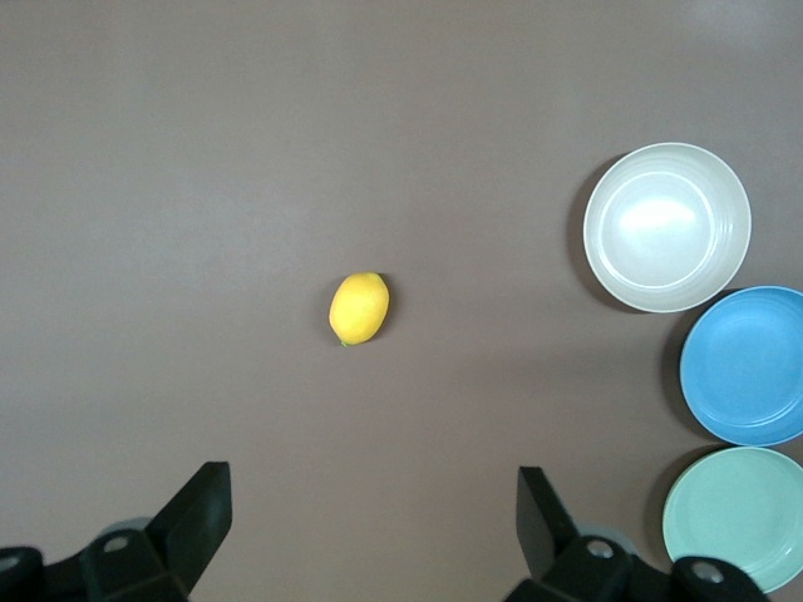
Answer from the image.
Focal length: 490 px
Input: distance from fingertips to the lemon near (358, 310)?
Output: 387 millimeters
